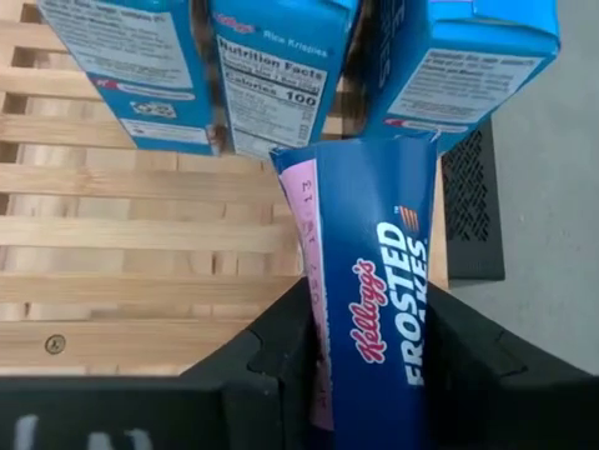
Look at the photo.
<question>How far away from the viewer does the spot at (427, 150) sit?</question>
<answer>About 7.8 cm.</answer>
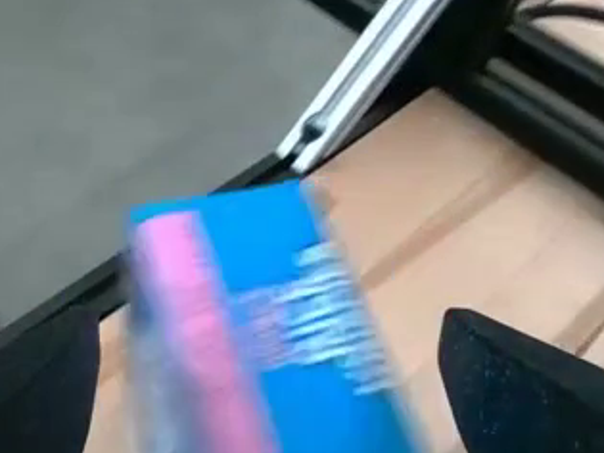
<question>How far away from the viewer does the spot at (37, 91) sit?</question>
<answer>About 132.0 cm.</answer>
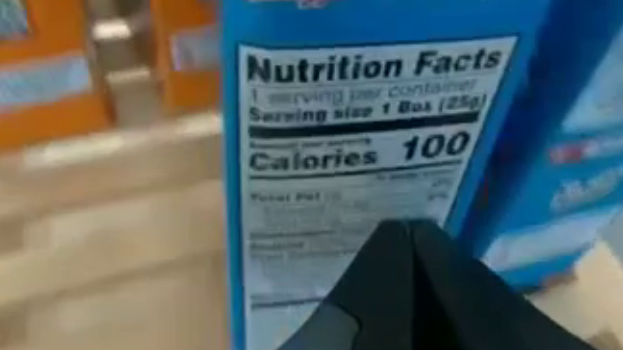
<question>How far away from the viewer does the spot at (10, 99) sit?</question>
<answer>About 17.0 cm.</answer>
